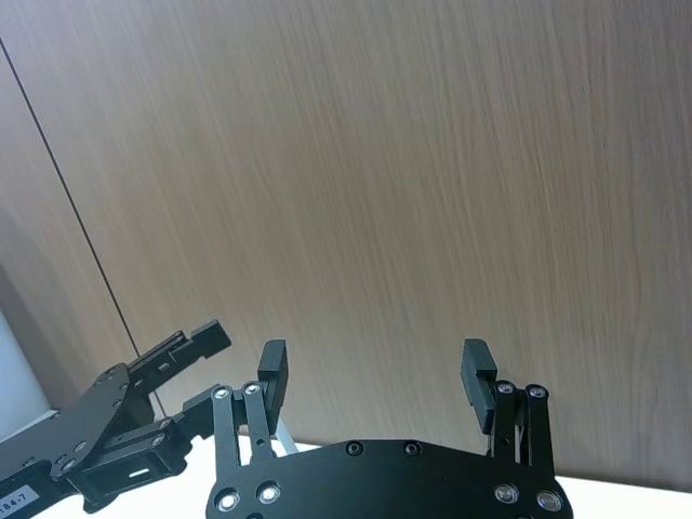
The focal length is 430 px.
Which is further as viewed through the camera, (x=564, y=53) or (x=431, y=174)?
(x=431, y=174)

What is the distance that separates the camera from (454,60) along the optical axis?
0.31m

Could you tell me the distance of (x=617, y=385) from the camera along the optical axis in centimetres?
34.3

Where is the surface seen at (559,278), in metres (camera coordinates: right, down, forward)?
(0.167, 0.015, 0.333)

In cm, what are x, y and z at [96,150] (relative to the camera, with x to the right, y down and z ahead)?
(-30.7, -13.3, 51.4)

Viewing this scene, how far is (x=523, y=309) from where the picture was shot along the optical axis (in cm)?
35.5

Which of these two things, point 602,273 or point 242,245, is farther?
point 242,245

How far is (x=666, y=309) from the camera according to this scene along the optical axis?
0.31m

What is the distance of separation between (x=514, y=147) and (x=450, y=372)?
217 mm

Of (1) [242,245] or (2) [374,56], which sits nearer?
(2) [374,56]

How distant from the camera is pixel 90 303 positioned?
0.64 metres

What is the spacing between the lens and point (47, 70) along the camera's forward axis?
501 mm

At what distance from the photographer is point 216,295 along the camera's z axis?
0.52m

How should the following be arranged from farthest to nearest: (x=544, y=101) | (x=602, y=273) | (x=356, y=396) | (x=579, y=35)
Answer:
(x=356, y=396)
(x=602, y=273)
(x=544, y=101)
(x=579, y=35)

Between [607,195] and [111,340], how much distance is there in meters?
0.67

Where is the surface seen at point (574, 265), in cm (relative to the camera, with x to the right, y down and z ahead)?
(17.4, 0.4, 32.4)

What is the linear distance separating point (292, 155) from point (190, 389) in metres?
0.40

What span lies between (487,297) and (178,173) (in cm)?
34.9

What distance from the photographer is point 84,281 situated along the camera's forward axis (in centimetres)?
62.4

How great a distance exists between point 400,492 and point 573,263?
0.27m

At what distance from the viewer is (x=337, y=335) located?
0.46 metres

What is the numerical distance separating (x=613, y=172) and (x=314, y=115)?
0.782ft

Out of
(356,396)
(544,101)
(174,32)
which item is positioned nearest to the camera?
(544,101)
